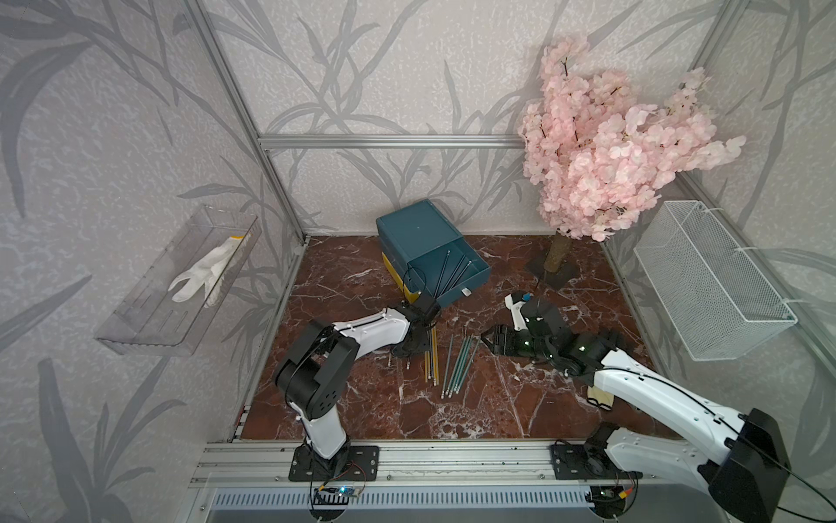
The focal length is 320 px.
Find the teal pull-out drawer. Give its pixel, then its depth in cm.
(447, 272), 92.5 cm
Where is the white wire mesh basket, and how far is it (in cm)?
(722, 310), 62.4 cm
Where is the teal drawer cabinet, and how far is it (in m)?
(408, 232), 0.935 m
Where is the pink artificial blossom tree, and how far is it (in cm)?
(598, 154), 62.2 cm
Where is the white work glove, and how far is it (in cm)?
(210, 272), 64.8 cm
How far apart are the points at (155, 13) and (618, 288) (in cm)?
139.3
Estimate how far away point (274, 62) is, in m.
0.81
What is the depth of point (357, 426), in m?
0.81
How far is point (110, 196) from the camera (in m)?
0.56
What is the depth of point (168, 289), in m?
0.66
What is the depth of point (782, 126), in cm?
63.7
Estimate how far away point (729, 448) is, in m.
0.41
